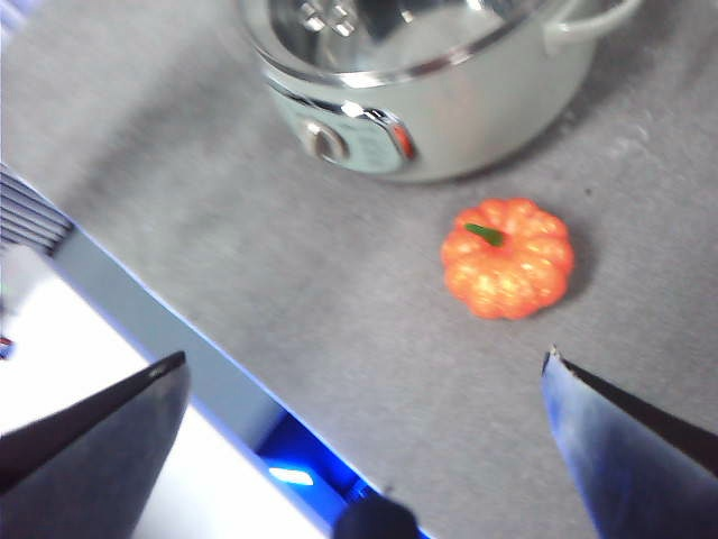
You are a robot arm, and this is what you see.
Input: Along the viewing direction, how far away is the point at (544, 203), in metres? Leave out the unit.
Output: 0.37
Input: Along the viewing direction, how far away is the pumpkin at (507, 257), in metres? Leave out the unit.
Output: 0.31
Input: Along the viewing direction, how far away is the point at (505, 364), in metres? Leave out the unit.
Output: 0.34
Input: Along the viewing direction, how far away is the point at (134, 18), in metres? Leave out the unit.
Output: 0.61
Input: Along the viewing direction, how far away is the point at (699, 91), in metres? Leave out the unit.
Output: 0.36
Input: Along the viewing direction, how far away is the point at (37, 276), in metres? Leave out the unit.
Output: 0.50
